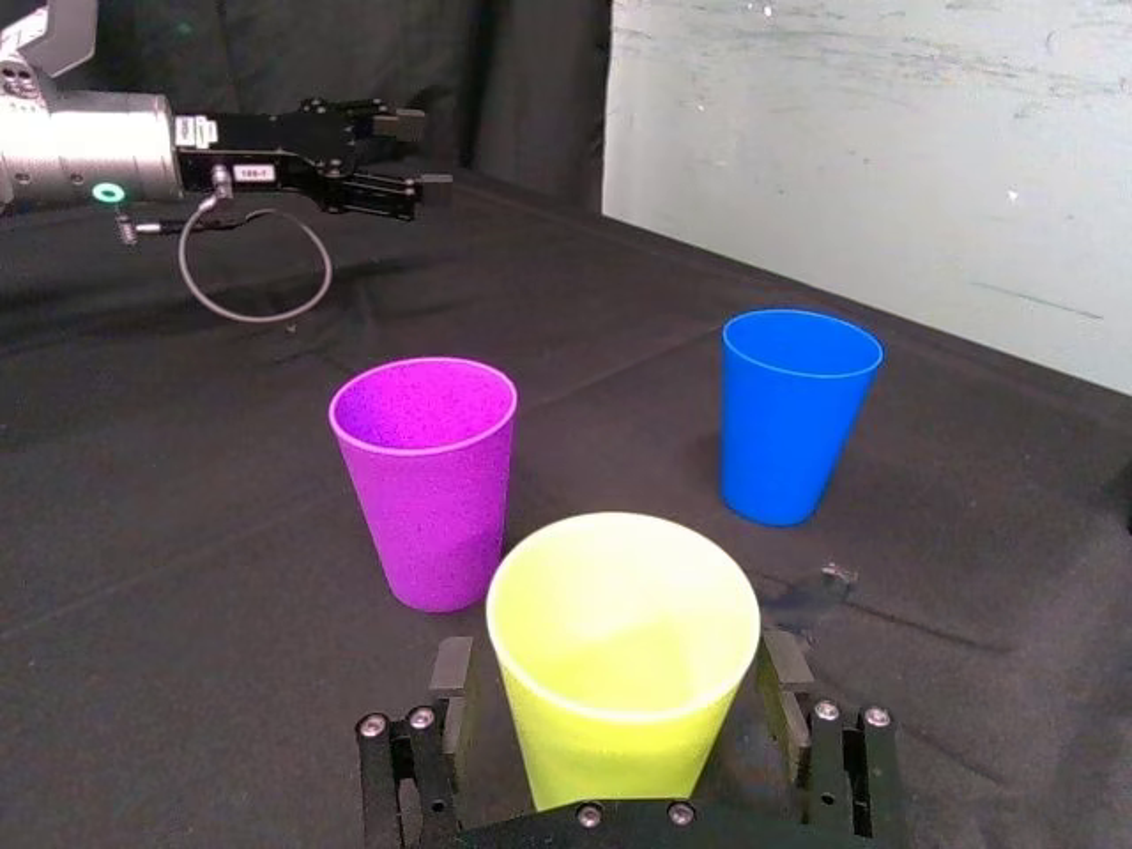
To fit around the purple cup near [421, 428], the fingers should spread 5 cm.
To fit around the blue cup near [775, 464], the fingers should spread 5 cm.
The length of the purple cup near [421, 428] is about 9 cm.
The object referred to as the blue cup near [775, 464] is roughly 9 cm long.
